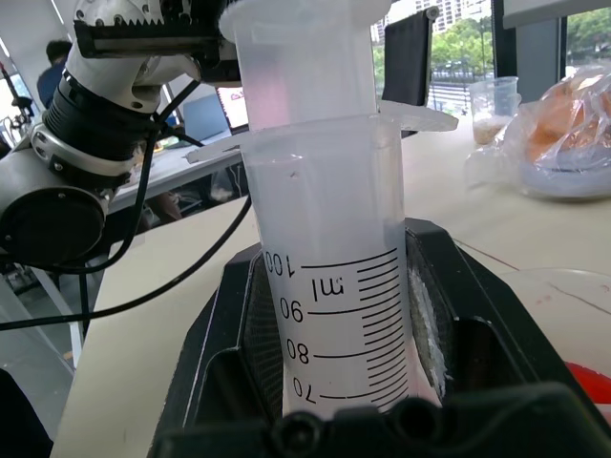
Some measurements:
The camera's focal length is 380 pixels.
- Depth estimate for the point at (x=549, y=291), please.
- That's 27.9cm.
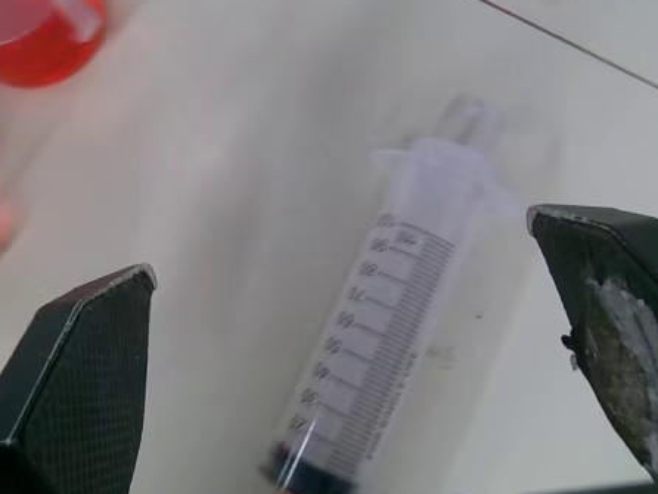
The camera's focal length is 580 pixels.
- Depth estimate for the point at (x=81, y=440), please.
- That's 6.8cm.
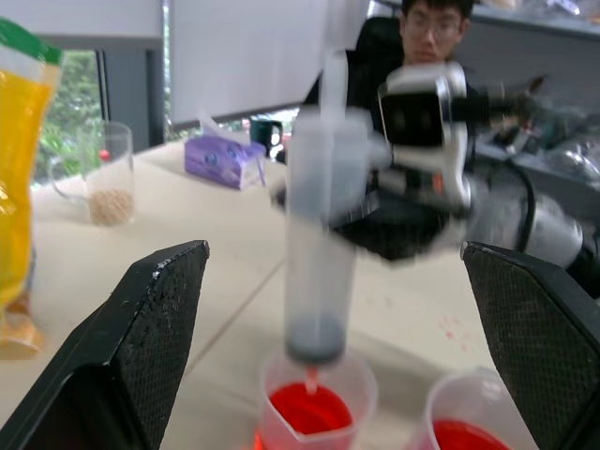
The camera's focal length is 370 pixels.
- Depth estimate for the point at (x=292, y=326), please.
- That's 21.6cm.
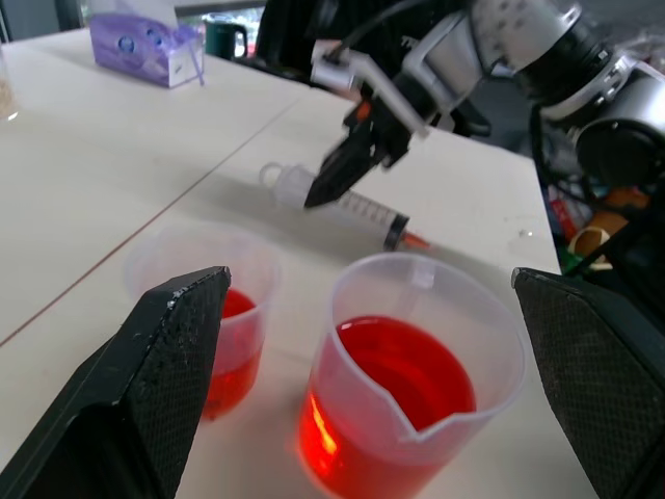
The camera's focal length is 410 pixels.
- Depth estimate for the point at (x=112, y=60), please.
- That's 56.4cm.
